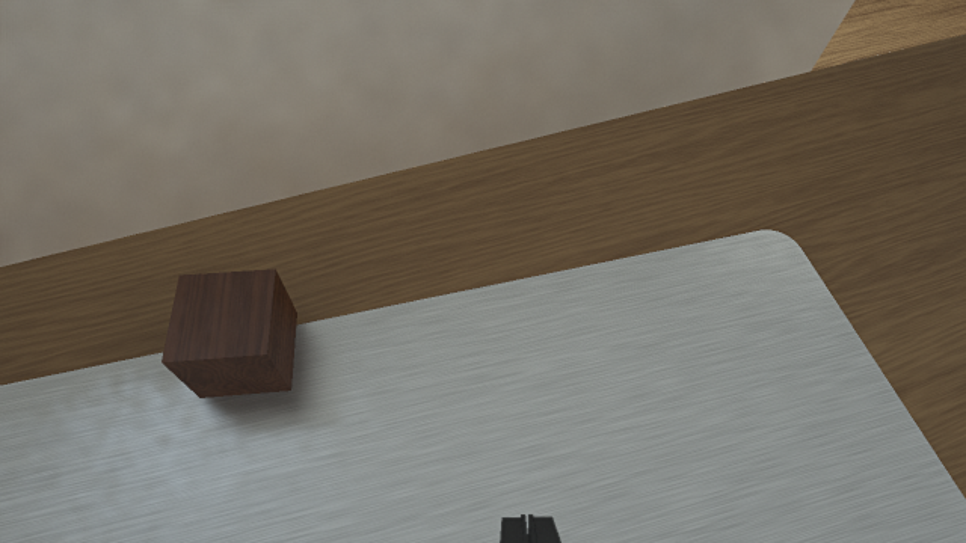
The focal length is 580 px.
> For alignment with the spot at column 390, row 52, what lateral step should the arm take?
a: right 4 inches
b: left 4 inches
b
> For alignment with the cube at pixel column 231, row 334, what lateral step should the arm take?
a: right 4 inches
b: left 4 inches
b
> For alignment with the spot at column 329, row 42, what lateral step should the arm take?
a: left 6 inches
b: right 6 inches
a
